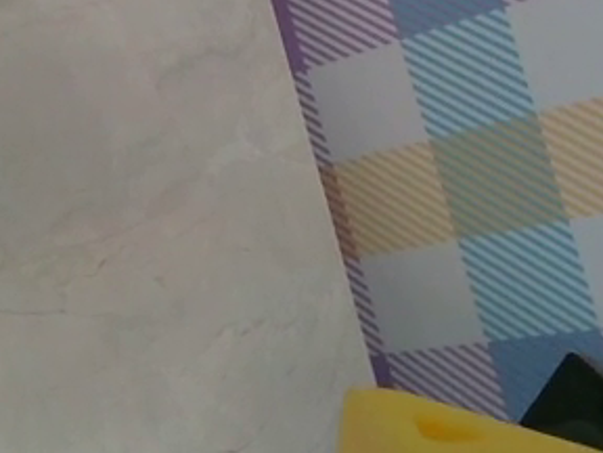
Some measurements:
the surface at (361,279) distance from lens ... 77.3 centimeters
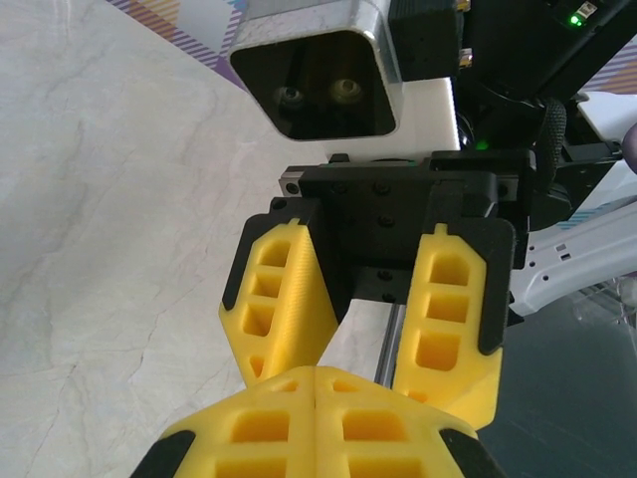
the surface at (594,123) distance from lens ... 23.5 centimeters
